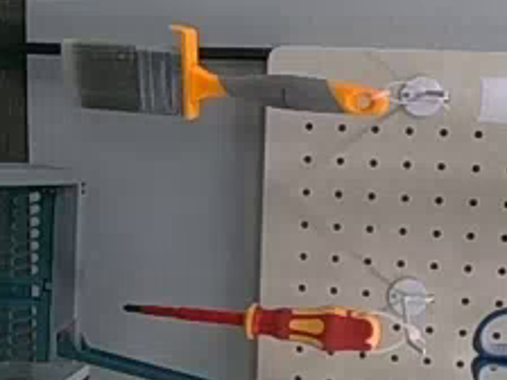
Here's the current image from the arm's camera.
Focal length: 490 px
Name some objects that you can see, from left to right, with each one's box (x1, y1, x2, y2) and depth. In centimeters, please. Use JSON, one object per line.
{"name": "red screwdriver", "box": [124, 303, 380, 353], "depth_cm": 35.2}
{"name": "clear plastic hook", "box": [373, 278, 435, 355], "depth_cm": 43.0}
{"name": "clear plastic hook", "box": [385, 77, 450, 118], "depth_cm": 41.1}

